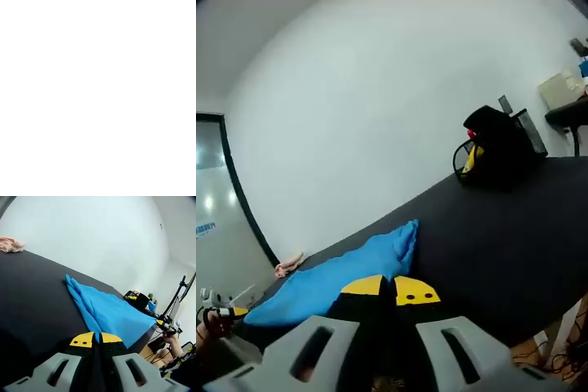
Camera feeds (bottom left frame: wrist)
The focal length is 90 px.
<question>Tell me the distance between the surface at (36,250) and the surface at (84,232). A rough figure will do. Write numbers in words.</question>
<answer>thirty-eight centimetres</answer>
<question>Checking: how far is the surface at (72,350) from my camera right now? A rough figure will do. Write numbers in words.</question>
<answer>seven centimetres</answer>
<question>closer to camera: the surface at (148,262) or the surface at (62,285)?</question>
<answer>the surface at (62,285)</answer>
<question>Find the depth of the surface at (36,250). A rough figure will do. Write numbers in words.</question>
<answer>forty-three centimetres</answer>
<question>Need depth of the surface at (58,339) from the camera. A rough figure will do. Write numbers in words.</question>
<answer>ten centimetres</answer>
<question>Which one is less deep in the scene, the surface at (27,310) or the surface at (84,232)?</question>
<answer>the surface at (27,310)</answer>
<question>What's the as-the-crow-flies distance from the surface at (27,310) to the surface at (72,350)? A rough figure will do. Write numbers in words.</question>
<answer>ten centimetres</answer>
